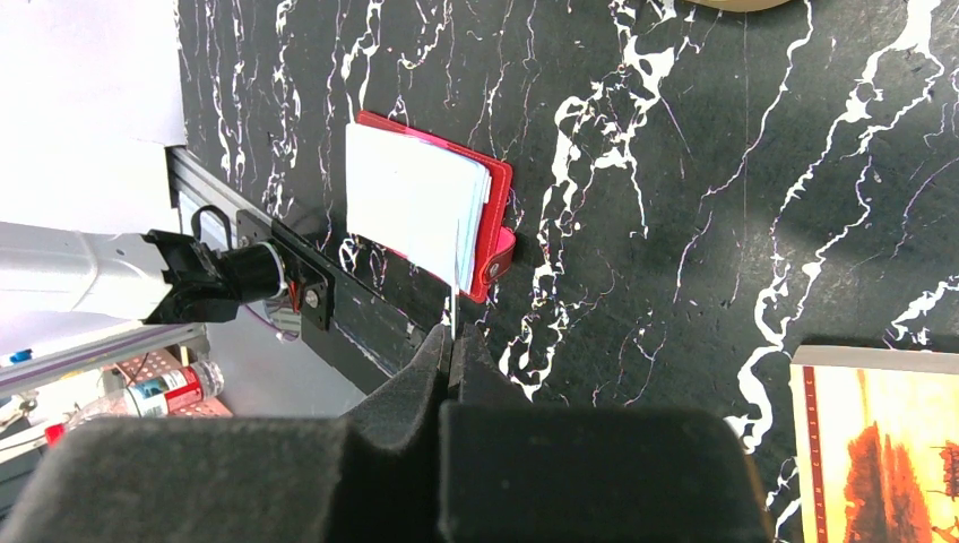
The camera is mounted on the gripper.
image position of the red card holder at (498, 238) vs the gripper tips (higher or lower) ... higher
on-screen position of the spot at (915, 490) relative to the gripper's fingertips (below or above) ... below
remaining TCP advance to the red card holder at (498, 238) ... 15 cm
